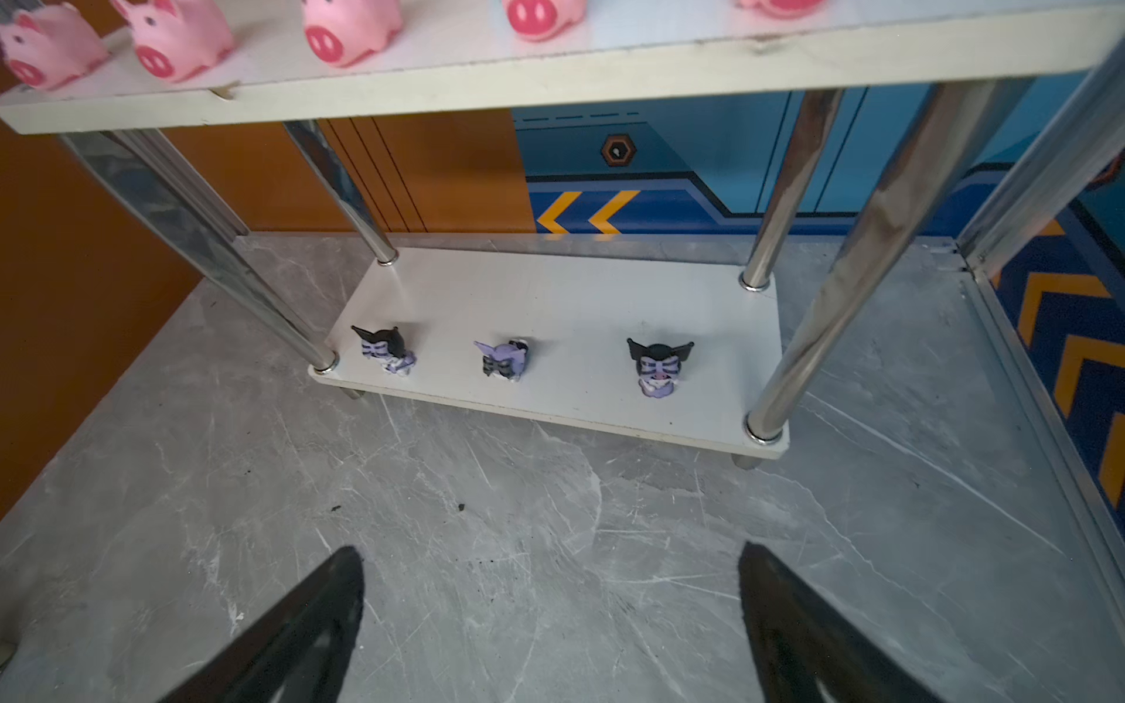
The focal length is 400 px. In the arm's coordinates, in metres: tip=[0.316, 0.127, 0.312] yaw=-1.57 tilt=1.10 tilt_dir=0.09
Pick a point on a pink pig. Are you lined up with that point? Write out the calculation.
Pink pig: pixel (181, 30)
Spot straight below the gripper: (608, 623)
Error right in the image ≈ -0.156 m
Error up in the image ≈ 0.198 m
Image right, in the arm's axes = (cos(yaw), sin(yaw)) = (cos(-1.57), sin(-1.57)) = (0.001, -1.000)
Image up, in the arm's axes = (-sin(yaw), cos(yaw)) = (1.000, 0.001)
Move = error right * image right + error up * image up = -0.156 * (0.001, -1.000) + 0.198 * (1.000, 0.001) = (0.198, 0.156) m
New position = tip + move = (0.316, 0.127) + (0.198, 0.156) = (0.514, 0.283) m
Length of the move = sqrt(0.198^2 + 0.156^2) = 0.252 m
Lined up (within 0.02 m)? 0.252 >= 0.02, so no
